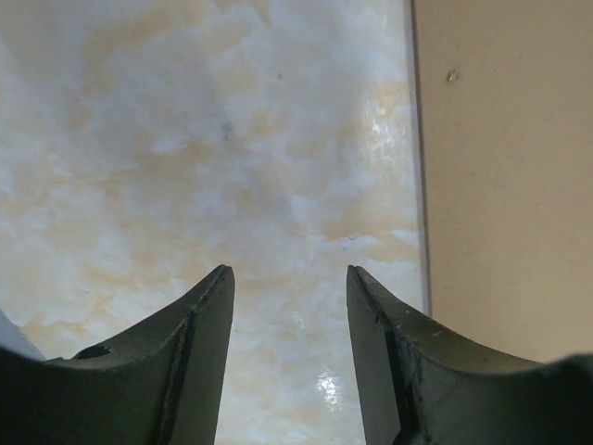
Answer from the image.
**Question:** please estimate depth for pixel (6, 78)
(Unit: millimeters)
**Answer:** around 154mm

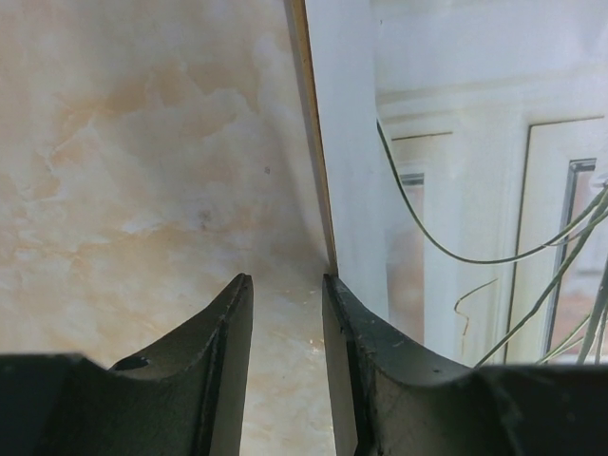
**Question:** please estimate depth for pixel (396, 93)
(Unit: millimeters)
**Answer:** around 118mm

